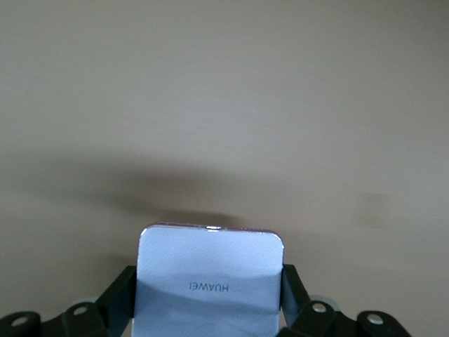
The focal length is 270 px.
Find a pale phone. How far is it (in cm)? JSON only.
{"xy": [209, 279], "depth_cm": 13.3}
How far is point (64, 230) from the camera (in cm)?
19.7
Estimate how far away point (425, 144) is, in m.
0.229
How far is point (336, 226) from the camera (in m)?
0.225
